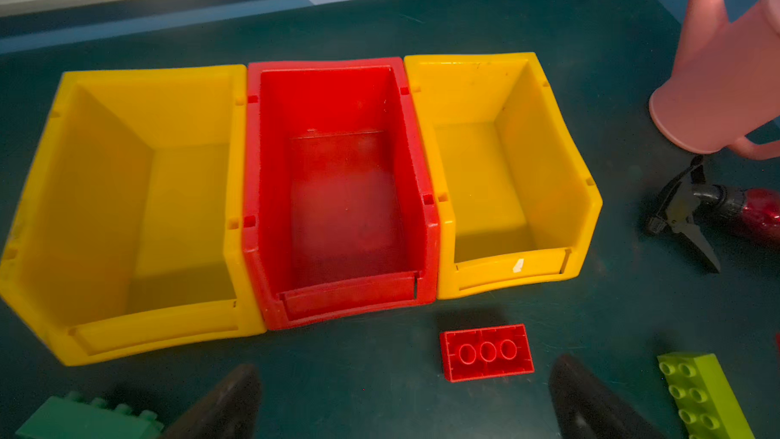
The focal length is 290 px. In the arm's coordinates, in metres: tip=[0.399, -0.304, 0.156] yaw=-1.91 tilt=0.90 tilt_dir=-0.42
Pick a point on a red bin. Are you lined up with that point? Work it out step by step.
Red bin: at (270, 148)
Going straight down, the gripper lands at: (378, 351)
Offset right in the picture ~ -0.087 m
Offset up in the picture ~ 0.127 m
Picture right, in the arm's axes = (cos(yaw), sin(yaw)) = (cos(-1.91), sin(-1.91)) = (-0.333, -0.943)
Picture up, in the arm's axes = (-sin(yaw), cos(yaw)) = (0.943, -0.333)
Move = offset right * picture right + offset up * picture up = -0.087 * (-0.333, -0.943) + 0.127 * (0.943, -0.333) = (0.149, 0.040) m
New position = tip + move = (0.399, -0.304) + (0.149, 0.040) = (0.548, -0.264) m
Length of the move = sqrt(0.149**2 + 0.040**2) = 0.154 m
Lined up (within 0.02 m)? 0.154 >= 0.02, so no
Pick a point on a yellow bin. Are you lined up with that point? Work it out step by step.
Yellow bin: at (542, 156)
Going straight down, the gripper lands at: (378, 351)
Offset right in the picture ~ 0.130 m
Offset up in the picture ~ 0.136 m
Picture right, in the arm's axes = (cos(yaw), sin(yaw)) = (cos(-1.91), sin(-1.91)) = (-0.333, -0.943)
Picture up, in the arm's axes = (-sin(yaw), cos(yaw)) = (0.943, -0.333)
Move = offset right * picture right + offset up * picture up = 0.130 * (-0.333, -0.943) + 0.136 * (0.943, -0.333) = (0.085, -0.168) m
New position = tip + move = (0.399, -0.304) + (0.085, -0.168) = (0.484, -0.472) m
Length of the move = sqrt(0.085**2 + (-0.168)**2) = 0.188 m
Lined up (within 0.02 m)? 0.188 >= 0.02, so no
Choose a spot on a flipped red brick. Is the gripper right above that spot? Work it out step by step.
Flipped red brick: at (486, 352)
Going straight down, the gripper lands at: (378, 351)
Offset right in the picture ~ 0.080 m
Offset up in the picture ~ -0.001 m
Picture right, in the arm's axes = (cos(yaw), sin(yaw)) = (cos(-1.91), sin(-1.91)) = (-0.333, -0.943)
Picture up, in the arm's axes = (-sin(yaw), cos(yaw)) = (0.943, -0.333)
Move = offset right * picture right + offset up * picture up = 0.080 * (-0.333, -0.943) + (-0.001) * (0.943, -0.333) = (-0.028, -0.075) m
New position = tip + move = (0.399, -0.304) + (-0.028, -0.075) = (0.371, -0.379) m
Length of the move = sqrt((-0.028)**2 + (-0.075)**2) = 0.080 m
Lined up (within 0.02 m)? 0.080 >= 0.02, so no
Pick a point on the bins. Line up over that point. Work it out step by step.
Bins: at (324, 68)
Going straight down, the gripper lands at: (378, 351)
Offset right in the picture ~ -0.053 m
Offset up in the picture ~ 0.190 m
Picture right, in the arm's axes = (cos(yaw), sin(yaw)) = (cos(-1.91), sin(-1.91)) = (-0.333, -0.943)
Picture up, in the arm's axes = (-sin(yaw), cos(yaw)) = (0.943, -0.333)
Move = offset right * picture right + offset up * picture up = -0.053 * (-0.333, -0.943) + 0.190 * (0.943, -0.333) = (0.197, -0.013) m
New position = tip + move = (0.399, -0.304) + (0.197, -0.013) = (0.596, -0.317) m
Length of the move = sqrt(0.197**2 + (-0.013)**2) = 0.197 m
Lined up before moving (within 0.02 m)? 0.197 >= 0.02, so no
